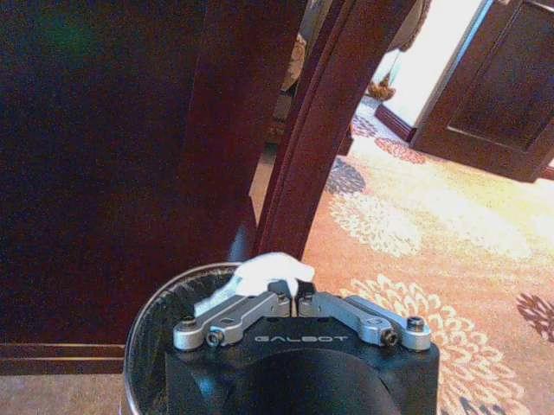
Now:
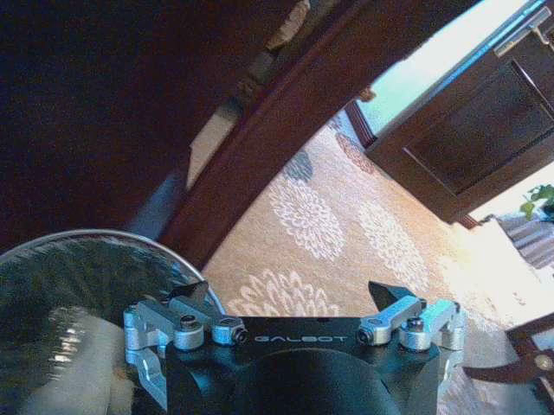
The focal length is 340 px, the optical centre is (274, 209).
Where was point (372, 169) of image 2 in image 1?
[423, 159]
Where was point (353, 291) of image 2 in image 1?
[449, 277]
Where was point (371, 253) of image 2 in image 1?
[454, 236]
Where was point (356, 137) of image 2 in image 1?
[395, 135]
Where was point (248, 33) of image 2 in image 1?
[263, 84]
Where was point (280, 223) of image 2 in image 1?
[351, 235]
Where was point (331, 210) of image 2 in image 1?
[396, 209]
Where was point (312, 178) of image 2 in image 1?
[366, 187]
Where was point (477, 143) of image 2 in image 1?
[523, 92]
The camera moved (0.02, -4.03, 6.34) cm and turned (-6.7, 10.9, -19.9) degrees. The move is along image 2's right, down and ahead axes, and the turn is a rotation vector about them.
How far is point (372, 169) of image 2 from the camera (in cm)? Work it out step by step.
In image 1: (423, 159)
Lens distortion: small
Corrected for the turn = (423, 159) rotated by (6.7, -10.9, 19.9) degrees = (368, 164)
Disparity in y = 164 - 169 = -5 px, too small to triangulate
Depth by eye ≈ 186.7 cm
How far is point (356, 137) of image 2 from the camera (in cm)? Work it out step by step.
In image 1: (395, 135)
Lens distortion: small
Corrected for the turn = (395, 135) rotated by (6.7, -10.9, 19.9) degrees = (353, 132)
Disparity in y = 132 - 137 = -5 px, too small to triangulate
Depth by eye ≈ 203.8 cm
